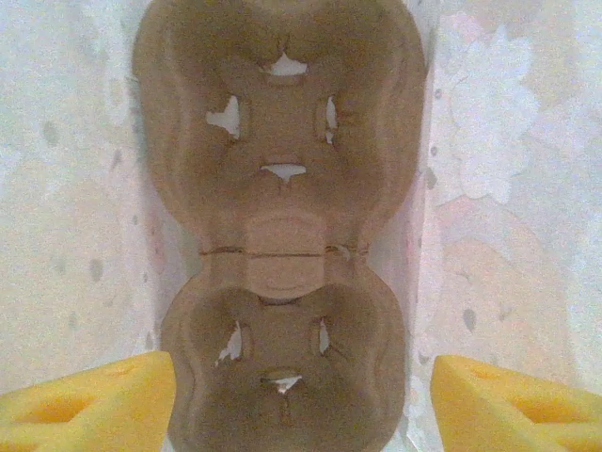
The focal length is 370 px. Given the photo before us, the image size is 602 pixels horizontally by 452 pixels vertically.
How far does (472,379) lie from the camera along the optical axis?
2.95 inches

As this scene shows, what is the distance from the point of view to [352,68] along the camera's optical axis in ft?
0.512

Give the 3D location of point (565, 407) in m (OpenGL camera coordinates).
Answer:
(0.049, -0.033, -0.068)

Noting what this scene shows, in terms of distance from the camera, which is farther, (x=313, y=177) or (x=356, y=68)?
(x=313, y=177)

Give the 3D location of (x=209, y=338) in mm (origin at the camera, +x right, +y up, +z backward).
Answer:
(-42, -50, -168)

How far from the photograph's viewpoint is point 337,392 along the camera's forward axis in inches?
7.31

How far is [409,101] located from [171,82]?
3.42 inches

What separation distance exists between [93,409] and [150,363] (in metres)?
0.019

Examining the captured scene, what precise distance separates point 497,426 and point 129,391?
6.8 cm

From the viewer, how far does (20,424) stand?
60 millimetres

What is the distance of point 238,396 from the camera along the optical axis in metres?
0.185

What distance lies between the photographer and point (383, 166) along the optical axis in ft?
0.484

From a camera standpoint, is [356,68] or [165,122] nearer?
[165,122]

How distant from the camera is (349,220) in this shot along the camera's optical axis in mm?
157

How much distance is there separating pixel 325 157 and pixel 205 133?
60 mm

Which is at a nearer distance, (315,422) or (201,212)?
(201,212)

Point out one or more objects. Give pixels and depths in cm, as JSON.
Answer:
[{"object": "moulded pulp cup carrier", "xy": [282, 189], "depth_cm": 16.6}]

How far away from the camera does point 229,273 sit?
15.4cm
